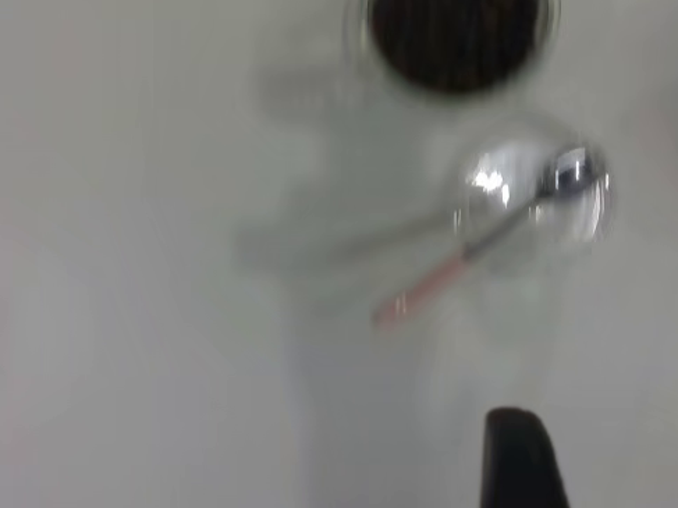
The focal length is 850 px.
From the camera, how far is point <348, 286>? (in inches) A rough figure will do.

~19 in

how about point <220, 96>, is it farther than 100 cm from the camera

No

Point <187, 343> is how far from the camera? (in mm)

~487 mm

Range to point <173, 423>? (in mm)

~493 mm

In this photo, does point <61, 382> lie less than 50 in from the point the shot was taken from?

Yes

